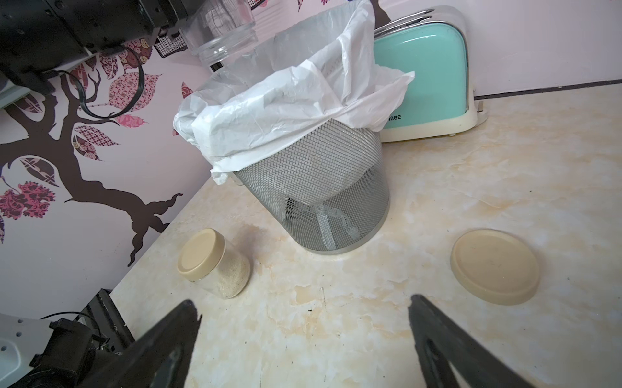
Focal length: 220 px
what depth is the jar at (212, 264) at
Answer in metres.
0.359 metres.

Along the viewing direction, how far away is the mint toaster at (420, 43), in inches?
14.1 inches.

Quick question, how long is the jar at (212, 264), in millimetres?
130 millimetres.

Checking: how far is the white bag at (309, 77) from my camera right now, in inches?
7.0 inches.

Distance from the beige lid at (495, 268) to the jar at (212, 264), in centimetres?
39.7 centimetres.

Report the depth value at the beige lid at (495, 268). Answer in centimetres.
26.6 centimetres.

